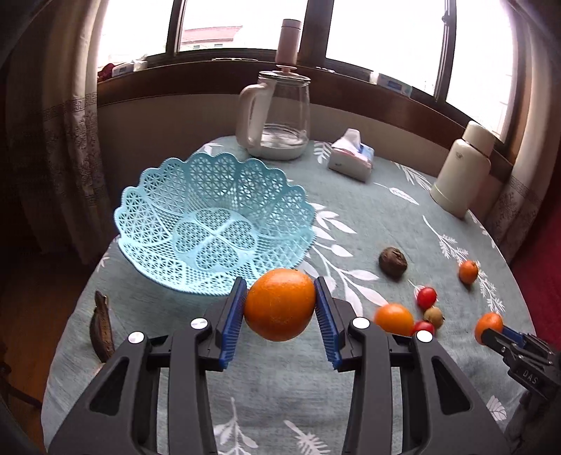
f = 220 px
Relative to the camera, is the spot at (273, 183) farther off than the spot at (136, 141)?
No
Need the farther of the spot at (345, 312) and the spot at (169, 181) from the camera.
The spot at (169, 181)
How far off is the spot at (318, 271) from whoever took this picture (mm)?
239 millimeters
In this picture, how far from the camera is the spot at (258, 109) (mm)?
373 millimeters
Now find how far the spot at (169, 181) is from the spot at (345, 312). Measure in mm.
257 millimeters
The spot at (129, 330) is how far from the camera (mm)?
140 millimeters
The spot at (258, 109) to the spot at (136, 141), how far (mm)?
593 millimeters
